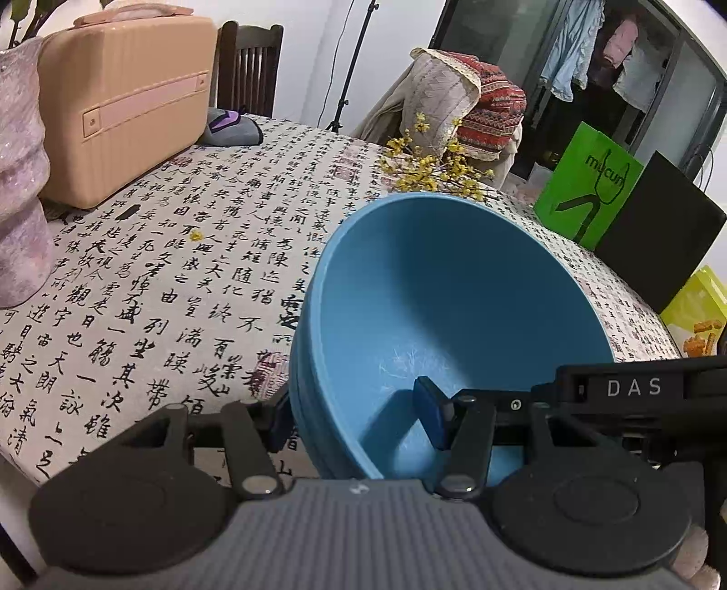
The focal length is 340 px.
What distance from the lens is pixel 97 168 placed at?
0.296 metres

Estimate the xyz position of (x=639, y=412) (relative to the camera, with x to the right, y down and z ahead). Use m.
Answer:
(0.114, 0.045, 0.098)

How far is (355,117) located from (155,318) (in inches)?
73.34

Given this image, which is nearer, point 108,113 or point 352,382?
point 352,382

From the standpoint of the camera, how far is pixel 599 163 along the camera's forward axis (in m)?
0.582

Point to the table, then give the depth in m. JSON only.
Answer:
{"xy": [181, 272], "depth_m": 0.313}

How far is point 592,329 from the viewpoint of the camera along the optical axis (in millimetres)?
150

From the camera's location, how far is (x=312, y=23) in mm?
1267

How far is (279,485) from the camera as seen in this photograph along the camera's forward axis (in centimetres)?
6.0

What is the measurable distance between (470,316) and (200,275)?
262 millimetres

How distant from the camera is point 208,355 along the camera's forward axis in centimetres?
26.3

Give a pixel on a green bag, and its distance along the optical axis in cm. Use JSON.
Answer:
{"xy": [590, 181], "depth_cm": 61.7}

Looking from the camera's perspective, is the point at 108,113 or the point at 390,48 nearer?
the point at 108,113

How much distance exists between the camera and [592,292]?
0.566 metres

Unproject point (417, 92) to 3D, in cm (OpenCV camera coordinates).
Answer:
(20.5, -75.3, 104.0)

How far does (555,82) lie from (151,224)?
291.6 cm

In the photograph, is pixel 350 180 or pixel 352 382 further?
pixel 350 180

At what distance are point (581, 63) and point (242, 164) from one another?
284.4cm

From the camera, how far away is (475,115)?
1.051 meters
